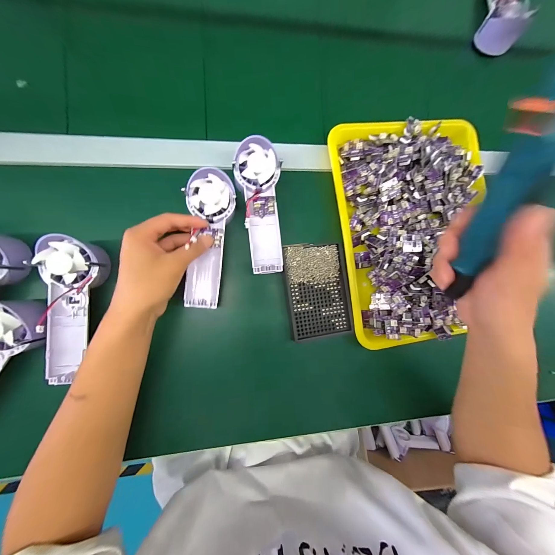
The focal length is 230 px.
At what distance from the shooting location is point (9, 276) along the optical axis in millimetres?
280

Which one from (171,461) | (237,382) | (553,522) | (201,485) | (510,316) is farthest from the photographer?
(237,382)

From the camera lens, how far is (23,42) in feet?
1.50

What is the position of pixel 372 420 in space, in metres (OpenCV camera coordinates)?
(0.194, 0.291, 0.477)

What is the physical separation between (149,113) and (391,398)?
0.78 metres

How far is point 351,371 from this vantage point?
509mm

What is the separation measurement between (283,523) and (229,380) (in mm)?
237

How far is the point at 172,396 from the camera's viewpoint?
1.278 ft

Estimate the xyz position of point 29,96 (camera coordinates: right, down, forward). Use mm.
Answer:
(-505, -367, 476)

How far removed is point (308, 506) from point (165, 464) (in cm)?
24.5

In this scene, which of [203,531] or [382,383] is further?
[382,383]

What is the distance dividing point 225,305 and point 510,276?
41.1 cm

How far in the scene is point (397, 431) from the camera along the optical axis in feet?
2.69

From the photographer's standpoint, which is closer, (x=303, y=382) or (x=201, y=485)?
(x=201, y=485)

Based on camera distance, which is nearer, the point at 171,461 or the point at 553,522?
the point at 553,522

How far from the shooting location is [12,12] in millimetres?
435

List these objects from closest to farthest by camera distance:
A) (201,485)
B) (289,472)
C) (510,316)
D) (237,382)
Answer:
(510,316) < (201,485) < (289,472) < (237,382)

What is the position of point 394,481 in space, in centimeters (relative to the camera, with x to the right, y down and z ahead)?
(14.5, 25.3, 29.0)

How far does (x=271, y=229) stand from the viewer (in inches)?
13.13

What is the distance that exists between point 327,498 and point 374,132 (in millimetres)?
518

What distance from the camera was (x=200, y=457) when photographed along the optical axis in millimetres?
379

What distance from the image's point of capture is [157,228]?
0.887ft

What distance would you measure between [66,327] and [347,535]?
406mm
